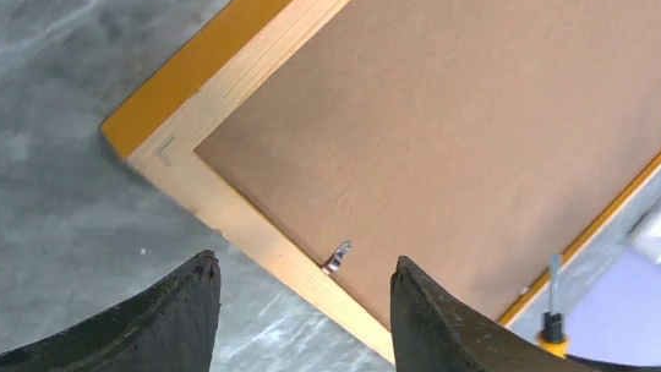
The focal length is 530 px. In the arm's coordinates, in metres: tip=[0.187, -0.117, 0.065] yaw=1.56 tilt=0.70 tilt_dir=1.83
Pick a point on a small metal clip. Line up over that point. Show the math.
Small metal clip: at (329, 268)
Spot straight below the gripper: (233, 191)
Error right in the image ≈ 0.049 m
Error up in the image ≈ -0.077 m
Image right, in the arm's axes = (cos(yaw), sin(yaw)) = (cos(1.56), sin(1.56)) = (0.011, 1.000)
Image up, in the arm's axes = (-sin(yaw), cos(yaw)) = (-1.000, 0.011)
Move = error right × image right + error up × image up = 0.049 × (0.011, 1.000) + (-0.077) × (-1.000, 0.011) = (0.078, 0.048) m
Goal = tip + move = (0.187, -0.117) + (0.078, 0.048) = (0.265, -0.069) m
Distance to move = √(0.078² + 0.048²) = 0.092 m
Already lined up (within 0.02 m)? 0.092 ≥ 0.02, so no
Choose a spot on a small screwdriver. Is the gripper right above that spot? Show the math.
Small screwdriver: at (553, 317)
Spot straight below the gripper: (233, 191)
Error right in the image ≈ 0.178 m
Error up in the image ≈ -0.158 m
Image right, in the arm's axes = (cos(yaw), sin(yaw)) = (cos(1.56), sin(1.56)) = (0.011, 1.000)
Image up, in the arm's axes = (-sin(yaw), cos(yaw)) = (-1.000, 0.011)
Move = error right × image right + error up × image up = 0.178 × (0.011, 1.000) + (-0.158) × (-1.000, 0.011) = (0.160, 0.176) m
Goal = tip + move = (0.187, -0.117) + (0.160, 0.176) = (0.347, 0.059) m
Distance to move = √(0.160² + 0.176²) = 0.238 m
Lined up (within 0.02 m)? 0.238 ≥ 0.02, so no
